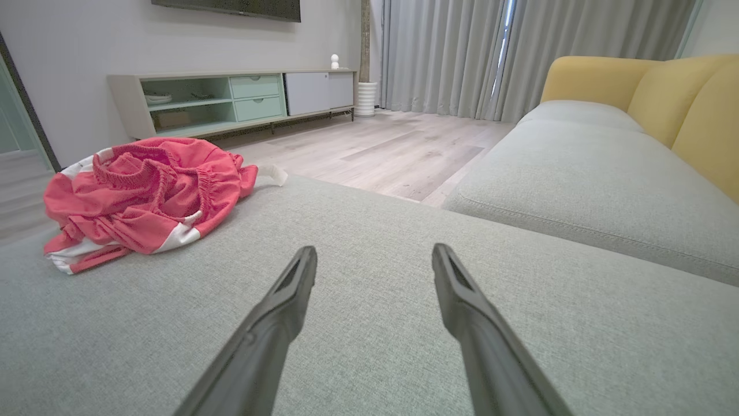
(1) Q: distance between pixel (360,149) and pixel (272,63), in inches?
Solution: 47.3 in
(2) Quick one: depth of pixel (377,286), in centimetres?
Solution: 24.9 cm
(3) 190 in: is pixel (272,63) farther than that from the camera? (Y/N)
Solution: N
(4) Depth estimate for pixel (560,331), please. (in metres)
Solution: 0.208 m
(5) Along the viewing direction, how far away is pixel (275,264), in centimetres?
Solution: 27.9 cm
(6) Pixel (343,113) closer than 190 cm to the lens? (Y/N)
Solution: N
